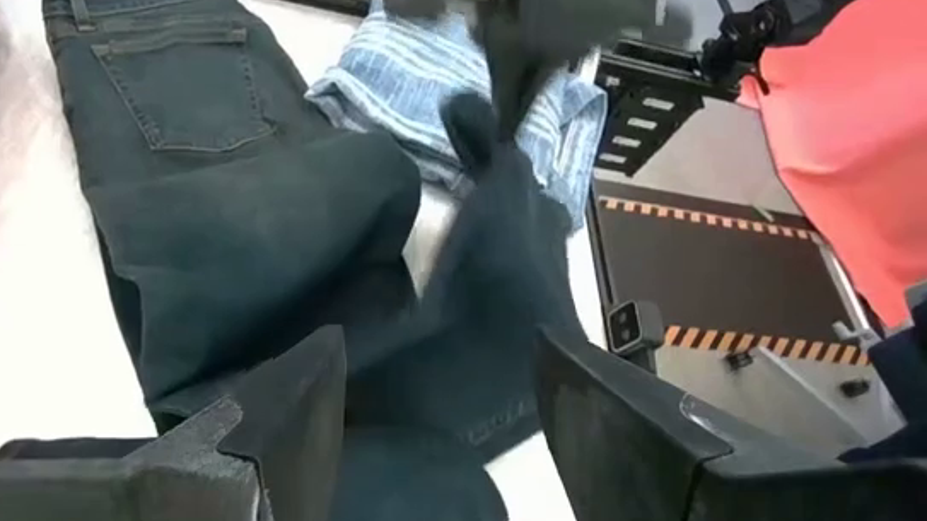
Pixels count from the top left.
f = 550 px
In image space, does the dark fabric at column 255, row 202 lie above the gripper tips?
Yes.

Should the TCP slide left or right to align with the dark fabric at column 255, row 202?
left

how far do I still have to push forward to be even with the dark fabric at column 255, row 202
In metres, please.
The dark fabric at column 255, row 202: 0.344 m.

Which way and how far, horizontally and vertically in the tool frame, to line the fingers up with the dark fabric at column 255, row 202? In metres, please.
Move 0.120 m to the left and 0.057 m down.

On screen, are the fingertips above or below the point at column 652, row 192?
In the photo, the fingertips are below the point at column 652, row 192.

